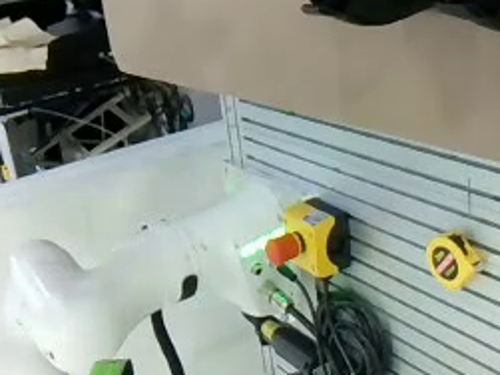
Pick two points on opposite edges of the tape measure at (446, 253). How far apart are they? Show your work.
True size ≈ 6.1 cm
Opposite edges: (432, 239), (471, 278)
Size in pixels = √((471 − 432)² + (278 − 239)²) = 55 px
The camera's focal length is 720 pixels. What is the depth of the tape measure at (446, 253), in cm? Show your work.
Depth = focal length × true size ÷ size in pixels = 720 × 6.1 ÷ 55 = 79.9 cm
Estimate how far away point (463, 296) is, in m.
0.796
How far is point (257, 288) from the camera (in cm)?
102.5
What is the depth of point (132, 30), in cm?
98.5
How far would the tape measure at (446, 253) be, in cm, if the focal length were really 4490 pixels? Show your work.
Depth = focal length × true size ÷ size in pixels = 4490 × 6.1 ÷ 55 = 498.0 cm
